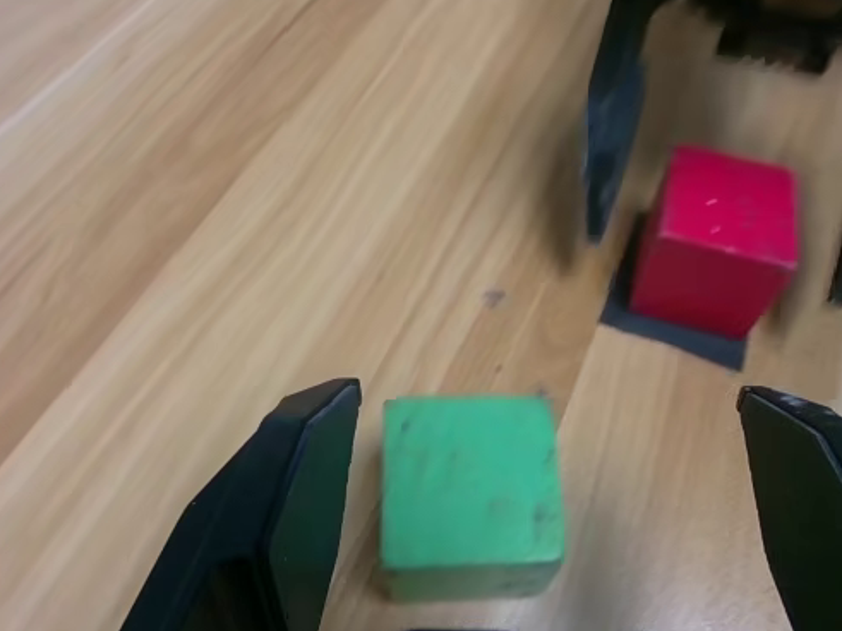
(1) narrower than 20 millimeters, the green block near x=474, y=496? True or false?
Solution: false
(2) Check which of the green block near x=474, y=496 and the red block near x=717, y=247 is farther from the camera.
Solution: the red block
